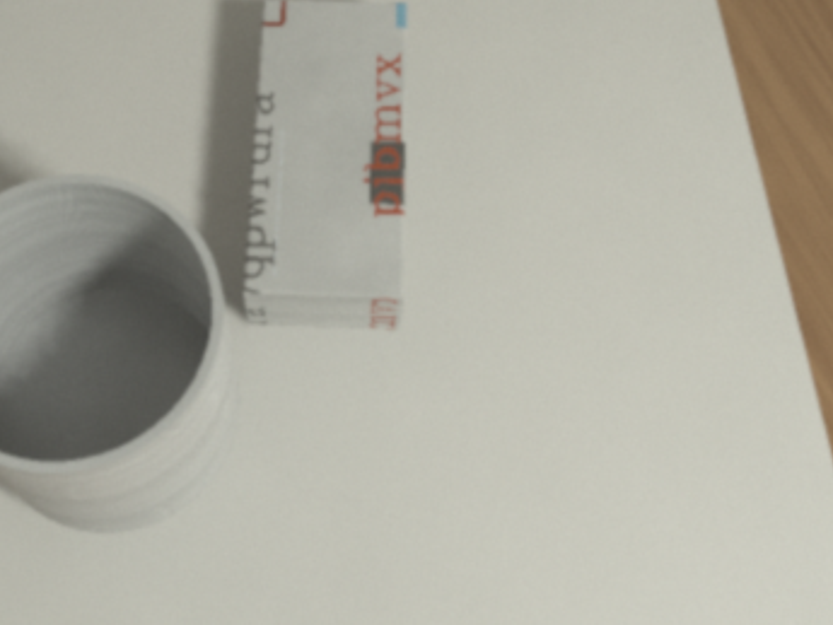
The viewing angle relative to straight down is 20°.
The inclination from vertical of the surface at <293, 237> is 90°.
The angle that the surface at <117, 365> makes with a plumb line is 90°.
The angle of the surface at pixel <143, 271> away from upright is 1°.
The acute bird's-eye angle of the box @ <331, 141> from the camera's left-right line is 89°.
